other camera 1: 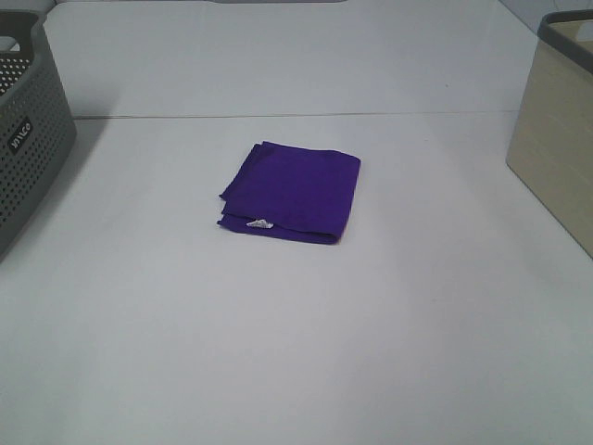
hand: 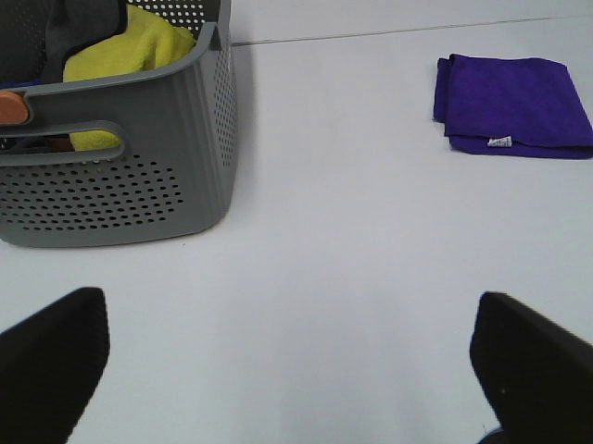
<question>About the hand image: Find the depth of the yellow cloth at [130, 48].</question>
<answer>It's 468 millimeters away.</answer>
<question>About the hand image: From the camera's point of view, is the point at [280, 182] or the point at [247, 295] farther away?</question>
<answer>The point at [280, 182] is farther.</answer>
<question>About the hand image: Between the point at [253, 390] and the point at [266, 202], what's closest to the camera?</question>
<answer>It's the point at [253, 390].</answer>
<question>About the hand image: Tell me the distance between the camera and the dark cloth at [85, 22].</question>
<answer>About 493 millimeters from the camera.</answer>
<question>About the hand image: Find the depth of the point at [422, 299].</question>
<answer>It's about 393 millimeters away.</answer>
